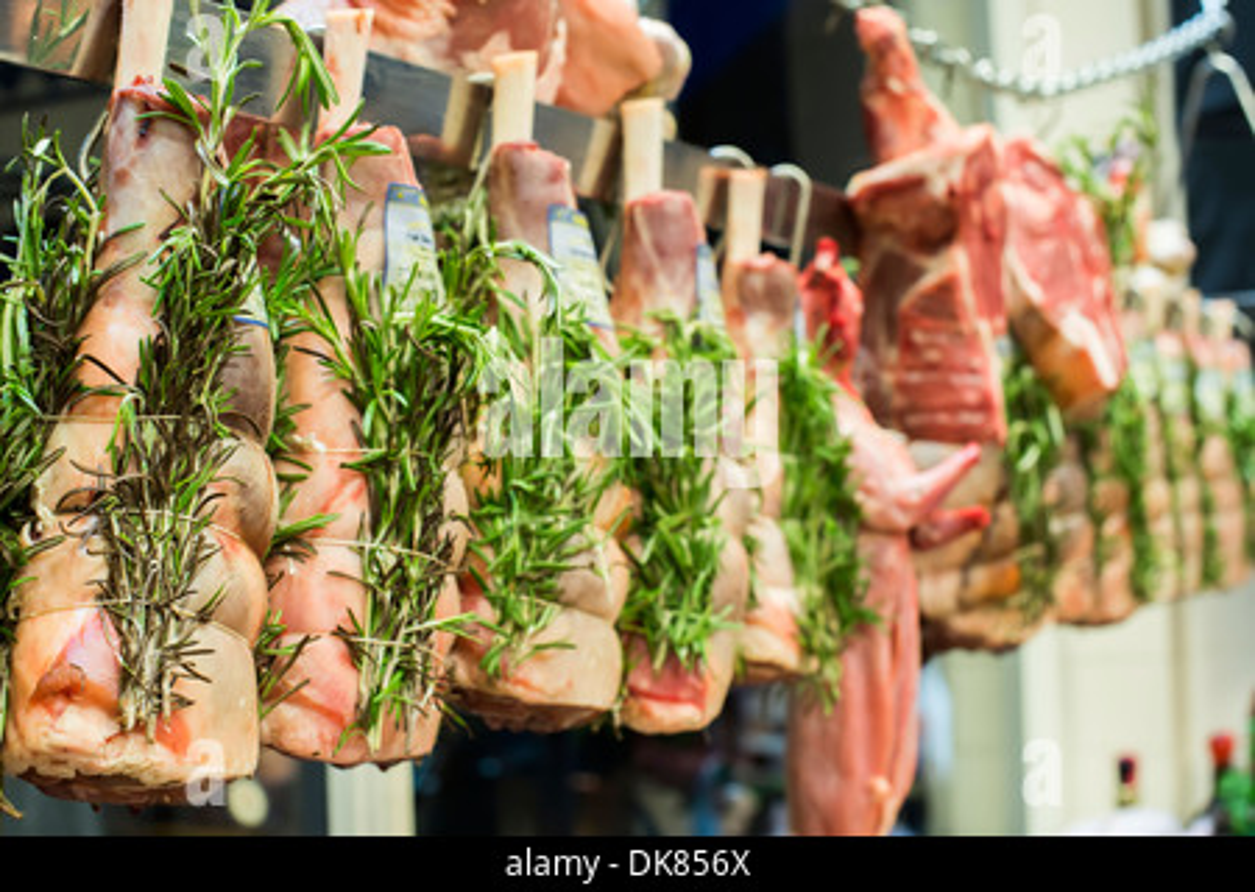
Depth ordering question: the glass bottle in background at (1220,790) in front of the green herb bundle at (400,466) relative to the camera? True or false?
false

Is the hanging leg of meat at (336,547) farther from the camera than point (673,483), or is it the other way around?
point (673,483)

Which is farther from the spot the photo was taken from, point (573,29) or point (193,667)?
point (573,29)

